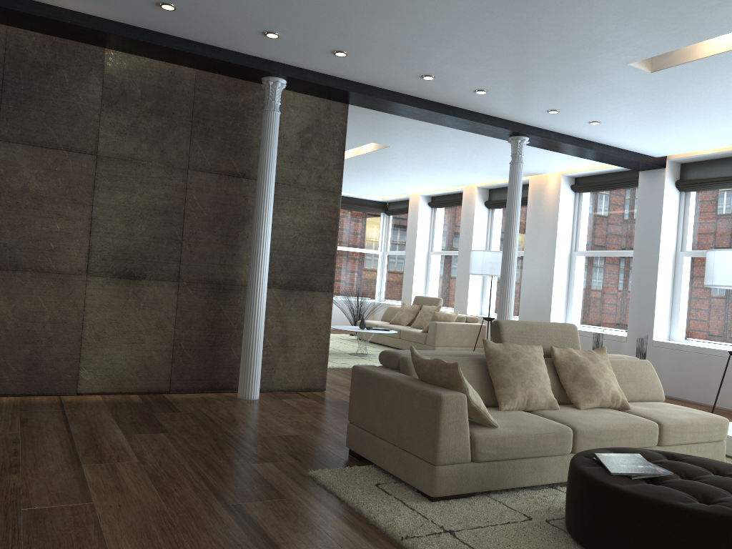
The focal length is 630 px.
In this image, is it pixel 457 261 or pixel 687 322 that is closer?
pixel 687 322

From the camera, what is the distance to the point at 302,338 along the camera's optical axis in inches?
245

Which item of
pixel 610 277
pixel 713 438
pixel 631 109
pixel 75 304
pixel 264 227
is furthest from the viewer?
pixel 610 277

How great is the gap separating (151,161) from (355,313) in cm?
776

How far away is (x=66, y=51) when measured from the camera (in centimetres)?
515

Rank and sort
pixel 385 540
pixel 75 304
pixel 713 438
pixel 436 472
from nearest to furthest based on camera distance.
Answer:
pixel 385 540 < pixel 436 472 < pixel 713 438 < pixel 75 304

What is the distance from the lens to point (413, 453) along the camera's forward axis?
3466 mm

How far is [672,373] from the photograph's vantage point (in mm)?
7851

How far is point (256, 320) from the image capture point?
5.67 m

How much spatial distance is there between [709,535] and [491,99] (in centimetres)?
458

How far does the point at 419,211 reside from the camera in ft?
43.1

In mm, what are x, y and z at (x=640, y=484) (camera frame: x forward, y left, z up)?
(2786, -1205, -922)

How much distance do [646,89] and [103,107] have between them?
4.65 metres

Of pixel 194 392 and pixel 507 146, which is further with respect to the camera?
pixel 507 146

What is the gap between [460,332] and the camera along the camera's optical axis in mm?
9998

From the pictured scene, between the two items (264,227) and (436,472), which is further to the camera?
(264,227)

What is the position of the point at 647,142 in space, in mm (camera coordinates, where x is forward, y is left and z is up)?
(7338, -3256, 1527)

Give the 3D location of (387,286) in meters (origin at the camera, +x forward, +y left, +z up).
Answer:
(14.65, -0.49, -0.27)

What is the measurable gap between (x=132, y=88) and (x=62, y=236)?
54.5 inches

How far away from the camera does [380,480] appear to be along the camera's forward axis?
361 centimetres

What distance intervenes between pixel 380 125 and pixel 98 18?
349 centimetres

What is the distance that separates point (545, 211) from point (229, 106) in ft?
19.1

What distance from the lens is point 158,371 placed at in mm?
5577
